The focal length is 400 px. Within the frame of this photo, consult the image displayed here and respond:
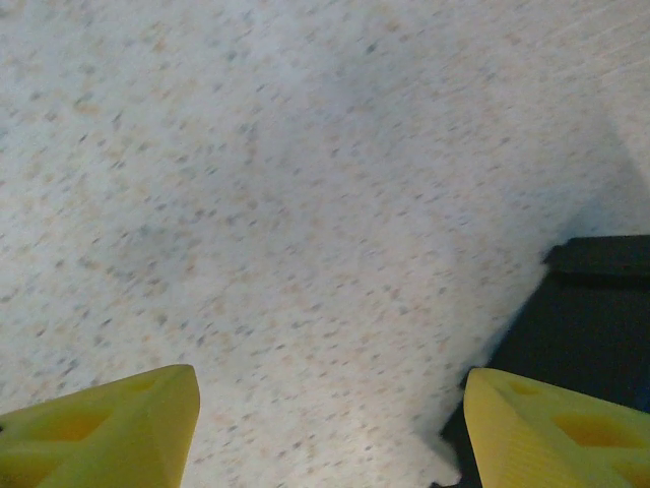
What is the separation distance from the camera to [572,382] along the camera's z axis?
16.9 centimetres

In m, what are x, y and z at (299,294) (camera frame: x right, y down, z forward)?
(-0.011, 0.022, 0.174)

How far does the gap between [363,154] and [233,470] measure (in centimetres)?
14.9

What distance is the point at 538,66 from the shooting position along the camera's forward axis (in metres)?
0.24

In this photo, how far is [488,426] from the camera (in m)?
0.08

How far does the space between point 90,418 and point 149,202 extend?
0.10 meters

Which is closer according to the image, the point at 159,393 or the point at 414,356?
the point at 159,393

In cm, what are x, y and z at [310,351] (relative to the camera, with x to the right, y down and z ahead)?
(-0.7, 4.8, 17.6)

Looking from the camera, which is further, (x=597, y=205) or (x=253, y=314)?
(x=597, y=205)

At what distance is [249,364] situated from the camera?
0.541ft

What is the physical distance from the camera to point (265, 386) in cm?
16.7

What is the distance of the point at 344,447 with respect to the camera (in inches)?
7.13

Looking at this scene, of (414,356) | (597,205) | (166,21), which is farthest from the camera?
(597,205)

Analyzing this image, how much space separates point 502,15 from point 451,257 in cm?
14.7

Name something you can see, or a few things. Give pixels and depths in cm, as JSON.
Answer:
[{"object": "black bin", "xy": [595, 305], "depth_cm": 19.3}]

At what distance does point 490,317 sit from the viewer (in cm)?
21.8

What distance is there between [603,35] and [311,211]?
25.0 centimetres

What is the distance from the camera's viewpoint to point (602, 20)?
266 millimetres
